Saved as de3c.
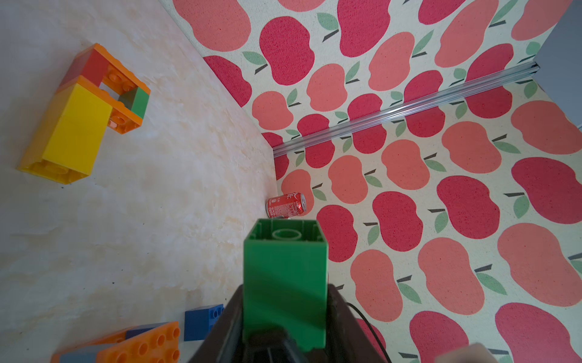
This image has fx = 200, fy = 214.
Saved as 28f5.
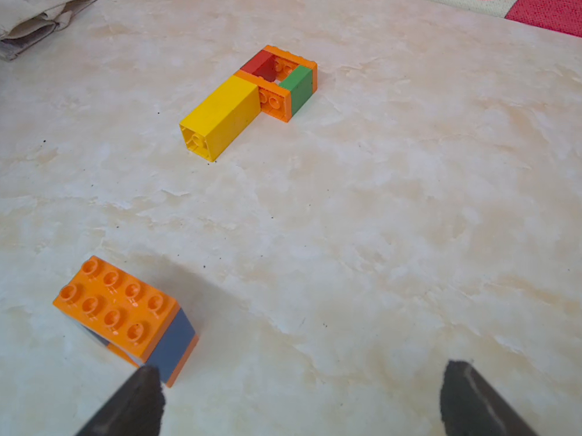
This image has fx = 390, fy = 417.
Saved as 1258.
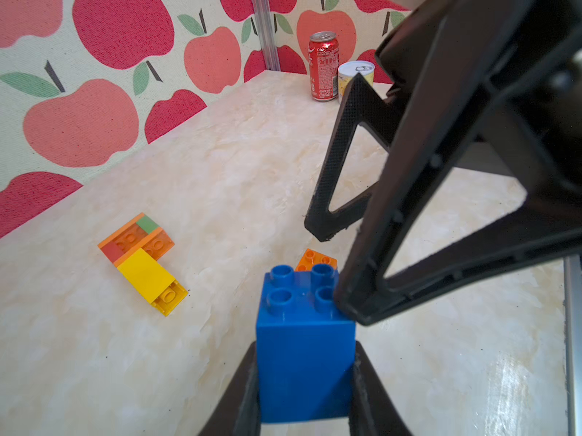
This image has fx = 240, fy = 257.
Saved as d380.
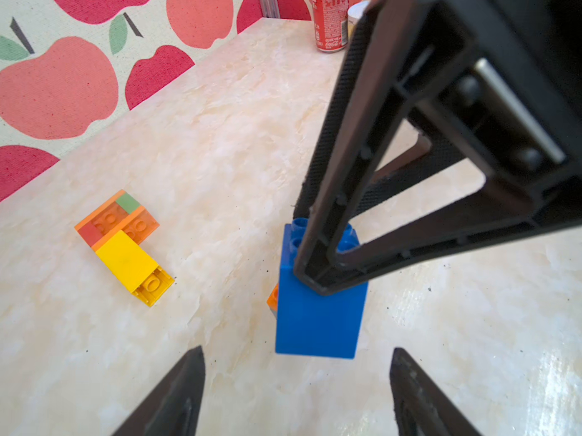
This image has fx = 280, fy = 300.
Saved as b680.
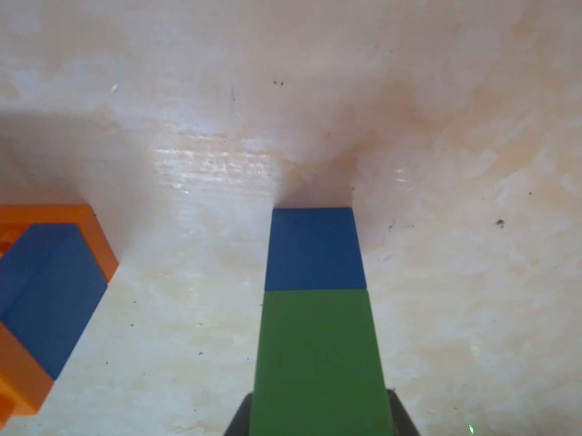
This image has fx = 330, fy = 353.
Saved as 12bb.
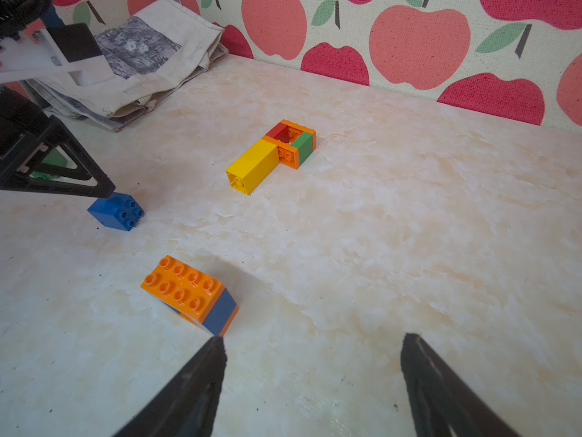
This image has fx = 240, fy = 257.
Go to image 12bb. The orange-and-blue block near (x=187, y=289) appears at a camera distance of 8.5 inches.
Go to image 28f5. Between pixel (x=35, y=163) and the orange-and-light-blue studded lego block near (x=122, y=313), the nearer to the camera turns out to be the orange-and-light-blue studded lego block near (x=122, y=313).
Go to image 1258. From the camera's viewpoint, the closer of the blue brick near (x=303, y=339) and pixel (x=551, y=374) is the blue brick near (x=303, y=339).
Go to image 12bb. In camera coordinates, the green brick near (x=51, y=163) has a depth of 8.3 inches.
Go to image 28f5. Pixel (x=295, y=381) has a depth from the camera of 10.2 inches.
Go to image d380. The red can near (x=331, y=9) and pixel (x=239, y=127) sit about 10.0 inches from each other.
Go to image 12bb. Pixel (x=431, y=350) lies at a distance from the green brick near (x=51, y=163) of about 11.2 inches.
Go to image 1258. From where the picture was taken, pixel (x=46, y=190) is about 18.6 inches away.
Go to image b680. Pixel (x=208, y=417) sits 9.4 inches from the camera.
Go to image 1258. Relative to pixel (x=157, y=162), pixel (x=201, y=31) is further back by 4.5 inches.
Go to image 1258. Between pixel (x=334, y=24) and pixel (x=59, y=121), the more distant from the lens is pixel (x=334, y=24).
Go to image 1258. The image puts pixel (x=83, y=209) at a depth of 17.2 inches.
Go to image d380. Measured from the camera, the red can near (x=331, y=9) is 18.3 inches away.
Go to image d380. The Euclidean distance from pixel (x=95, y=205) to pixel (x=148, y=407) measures 15.9 inches.
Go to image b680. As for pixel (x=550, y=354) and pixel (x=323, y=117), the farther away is pixel (x=550, y=354).
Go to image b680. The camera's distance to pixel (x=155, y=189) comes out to 5.0 inches.
